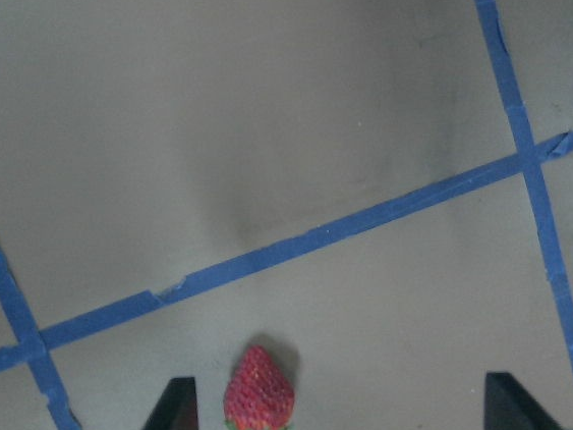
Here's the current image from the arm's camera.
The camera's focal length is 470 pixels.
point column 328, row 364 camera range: 8.8 in
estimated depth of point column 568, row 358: 9.5 in
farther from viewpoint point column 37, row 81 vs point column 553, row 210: point column 553, row 210
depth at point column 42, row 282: 8.0 in
